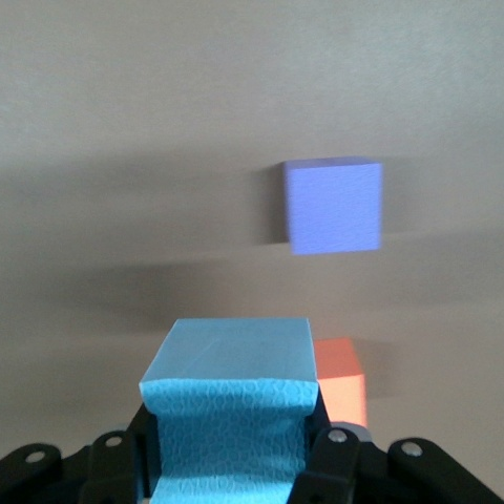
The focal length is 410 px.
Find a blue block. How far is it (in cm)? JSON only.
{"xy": [334, 193], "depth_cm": 26.8}
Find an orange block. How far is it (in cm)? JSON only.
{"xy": [340, 375], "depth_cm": 32.8}
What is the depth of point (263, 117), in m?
0.309
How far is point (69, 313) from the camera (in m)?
0.363
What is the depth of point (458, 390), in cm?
39.5
